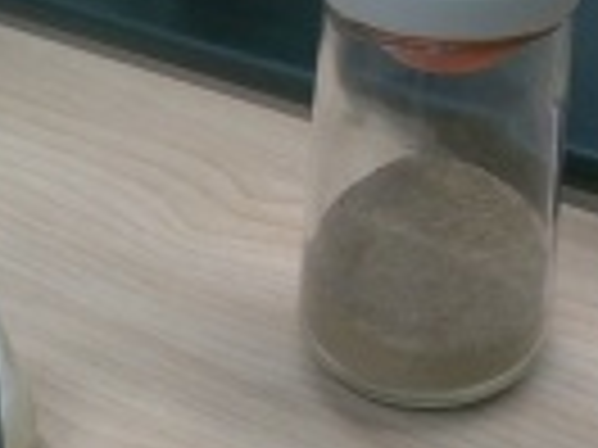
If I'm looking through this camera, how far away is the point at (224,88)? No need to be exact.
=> The camera is 45 centimetres from the point at (224,88).
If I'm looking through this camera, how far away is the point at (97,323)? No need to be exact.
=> The camera is 31 centimetres from the point at (97,323).
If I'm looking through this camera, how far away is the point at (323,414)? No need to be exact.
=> The camera is 27 centimetres from the point at (323,414).
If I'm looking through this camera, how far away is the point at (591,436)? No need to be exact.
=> The camera is 26 centimetres from the point at (591,436).
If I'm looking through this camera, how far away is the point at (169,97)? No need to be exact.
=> The camera is 44 centimetres from the point at (169,97).
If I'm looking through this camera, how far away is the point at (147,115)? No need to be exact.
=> The camera is 43 centimetres from the point at (147,115).
